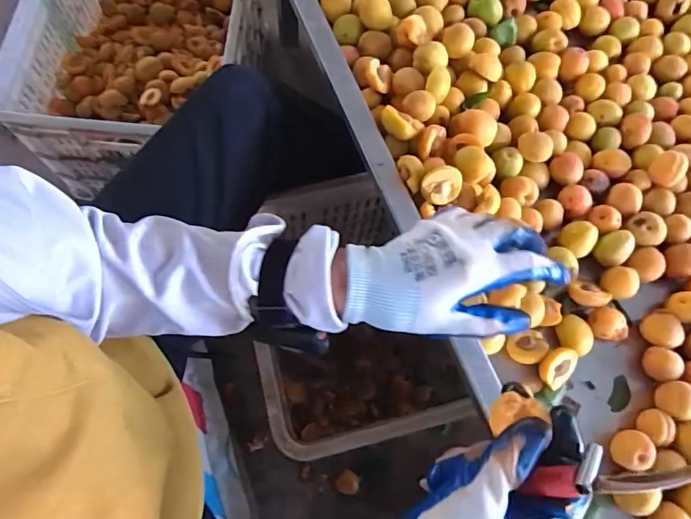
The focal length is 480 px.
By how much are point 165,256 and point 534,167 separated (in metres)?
0.421

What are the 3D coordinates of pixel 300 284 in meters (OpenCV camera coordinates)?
(-0.033, 0.018, 0.349)

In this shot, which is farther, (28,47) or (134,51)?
(134,51)

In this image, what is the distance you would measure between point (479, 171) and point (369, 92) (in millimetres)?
165

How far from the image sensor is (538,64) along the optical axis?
0.608 m

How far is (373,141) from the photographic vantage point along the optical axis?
1.721 feet

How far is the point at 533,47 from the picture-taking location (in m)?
0.629

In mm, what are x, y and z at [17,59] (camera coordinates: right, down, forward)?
(-512, -313, 750)

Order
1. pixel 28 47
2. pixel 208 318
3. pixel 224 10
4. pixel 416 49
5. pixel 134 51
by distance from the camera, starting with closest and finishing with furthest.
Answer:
pixel 208 318, pixel 416 49, pixel 28 47, pixel 134 51, pixel 224 10

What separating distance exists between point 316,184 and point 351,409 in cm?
35.6

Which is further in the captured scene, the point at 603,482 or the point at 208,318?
the point at 208,318

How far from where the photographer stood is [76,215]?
1.152ft

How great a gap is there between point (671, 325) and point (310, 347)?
0.375m

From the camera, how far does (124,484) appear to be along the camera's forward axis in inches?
11.55

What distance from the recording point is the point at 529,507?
29.2cm

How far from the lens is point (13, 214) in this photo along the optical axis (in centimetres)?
31.0

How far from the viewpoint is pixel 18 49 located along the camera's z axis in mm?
752

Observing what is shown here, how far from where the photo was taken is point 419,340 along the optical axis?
0.898 m

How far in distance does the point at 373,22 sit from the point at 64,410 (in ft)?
1.746

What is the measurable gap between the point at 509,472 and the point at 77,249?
0.317 metres

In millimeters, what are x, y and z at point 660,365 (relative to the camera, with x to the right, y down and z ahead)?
(319, 107, 488)

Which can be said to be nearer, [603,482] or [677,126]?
[603,482]

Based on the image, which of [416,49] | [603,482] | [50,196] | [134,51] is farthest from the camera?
[134,51]
